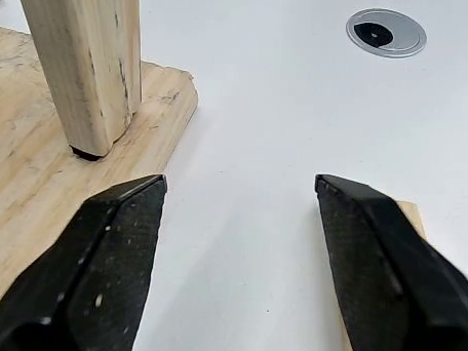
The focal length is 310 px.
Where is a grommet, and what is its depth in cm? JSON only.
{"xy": [386, 34], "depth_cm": 24.3}
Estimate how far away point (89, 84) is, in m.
0.115
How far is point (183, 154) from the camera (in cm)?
17.8
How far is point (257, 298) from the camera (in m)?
0.138
